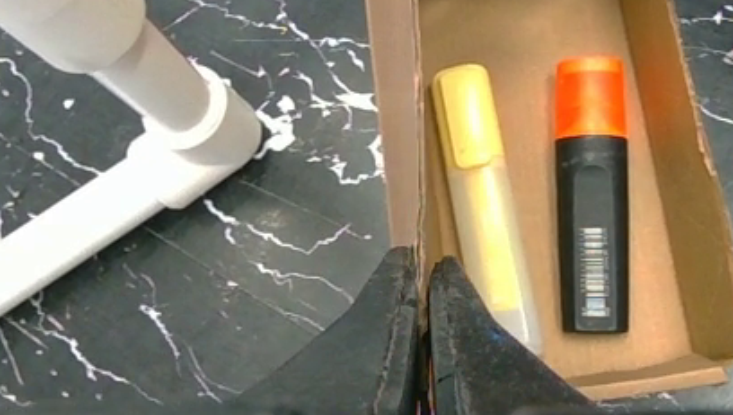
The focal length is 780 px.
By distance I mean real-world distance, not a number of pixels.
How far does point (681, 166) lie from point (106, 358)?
0.24 m

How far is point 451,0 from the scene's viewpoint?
1.065 ft

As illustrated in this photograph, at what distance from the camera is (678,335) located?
0.907 ft

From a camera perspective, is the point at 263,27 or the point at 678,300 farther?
the point at 263,27

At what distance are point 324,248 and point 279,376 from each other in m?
0.23

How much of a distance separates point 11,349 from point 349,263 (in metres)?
0.15

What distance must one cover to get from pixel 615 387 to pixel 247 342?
0.14 meters

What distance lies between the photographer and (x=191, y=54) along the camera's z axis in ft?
1.17

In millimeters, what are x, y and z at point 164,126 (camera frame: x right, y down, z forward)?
(-71, -29, 281)

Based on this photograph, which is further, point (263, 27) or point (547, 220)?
point (263, 27)

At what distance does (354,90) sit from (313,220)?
58 millimetres

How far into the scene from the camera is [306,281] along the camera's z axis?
0.32 meters

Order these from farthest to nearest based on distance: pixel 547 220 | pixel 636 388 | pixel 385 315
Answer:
pixel 547 220, pixel 636 388, pixel 385 315

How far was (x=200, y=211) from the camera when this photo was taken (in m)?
0.34

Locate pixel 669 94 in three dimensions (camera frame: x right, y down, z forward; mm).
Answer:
(109, -41, 268)

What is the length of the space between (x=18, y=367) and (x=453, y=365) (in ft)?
0.97

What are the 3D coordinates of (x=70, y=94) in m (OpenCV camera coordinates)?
(-0.134, -0.052, 0.365)

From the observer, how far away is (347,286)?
0.31 meters

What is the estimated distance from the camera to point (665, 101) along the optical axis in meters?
0.27

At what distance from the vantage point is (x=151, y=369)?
32.5 centimetres

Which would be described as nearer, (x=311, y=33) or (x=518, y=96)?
(x=518, y=96)

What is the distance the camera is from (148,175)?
1.029 feet

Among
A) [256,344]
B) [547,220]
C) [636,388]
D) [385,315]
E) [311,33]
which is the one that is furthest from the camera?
[311,33]
